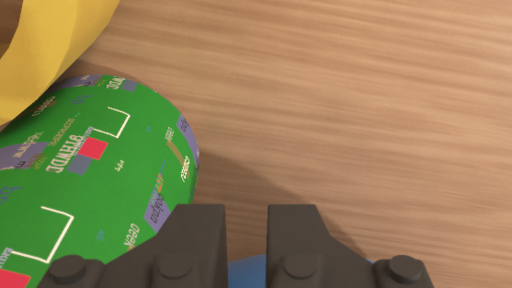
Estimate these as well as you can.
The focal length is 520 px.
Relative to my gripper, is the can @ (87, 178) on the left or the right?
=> left
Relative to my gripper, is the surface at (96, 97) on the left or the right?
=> left
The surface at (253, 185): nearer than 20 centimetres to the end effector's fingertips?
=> yes
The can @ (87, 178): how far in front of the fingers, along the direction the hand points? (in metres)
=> ~0.03 metres
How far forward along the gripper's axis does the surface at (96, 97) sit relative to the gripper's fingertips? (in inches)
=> ~3 inches
